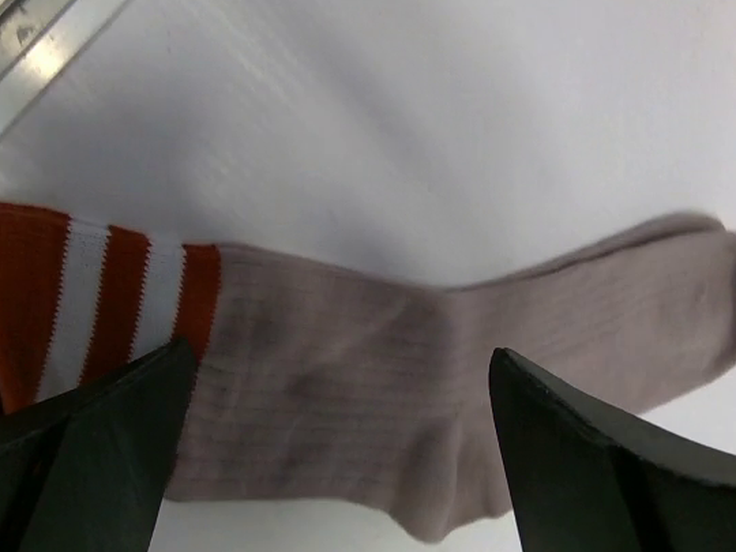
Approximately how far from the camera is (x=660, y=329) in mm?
226

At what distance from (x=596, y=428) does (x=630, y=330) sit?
0.148 m

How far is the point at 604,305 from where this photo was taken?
20.9 cm

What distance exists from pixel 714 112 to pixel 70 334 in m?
0.246

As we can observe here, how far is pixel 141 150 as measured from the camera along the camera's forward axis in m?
0.138

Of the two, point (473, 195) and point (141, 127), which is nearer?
point (141, 127)

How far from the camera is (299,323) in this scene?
157mm

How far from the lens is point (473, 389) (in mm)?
189

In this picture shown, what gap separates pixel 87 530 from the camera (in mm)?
92

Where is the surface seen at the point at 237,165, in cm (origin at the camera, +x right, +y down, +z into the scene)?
(-3.6, -3.1, 14.8)

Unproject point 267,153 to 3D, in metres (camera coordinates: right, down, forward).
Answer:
(-0.028, -0.034, 0.151)

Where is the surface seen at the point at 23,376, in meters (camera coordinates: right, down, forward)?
(-0.086, 0.025, 0.129)

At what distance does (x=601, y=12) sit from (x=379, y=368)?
143 mm

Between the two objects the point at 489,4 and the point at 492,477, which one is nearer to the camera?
the point at 489,4

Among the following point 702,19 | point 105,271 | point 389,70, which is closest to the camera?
point 105,271

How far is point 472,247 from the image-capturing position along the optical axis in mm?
185

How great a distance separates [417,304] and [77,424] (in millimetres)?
109

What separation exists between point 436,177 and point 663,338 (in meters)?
0.132

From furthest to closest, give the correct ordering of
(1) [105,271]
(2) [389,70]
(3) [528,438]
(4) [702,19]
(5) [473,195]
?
(4) [702,19] > (5) [473,195] > (2) [389,70] > (1) [105,271] > (3) [528,438]

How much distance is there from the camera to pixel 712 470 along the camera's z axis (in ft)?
0.218

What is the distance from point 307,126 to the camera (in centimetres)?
15.3

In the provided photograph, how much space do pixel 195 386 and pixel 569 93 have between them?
156mm
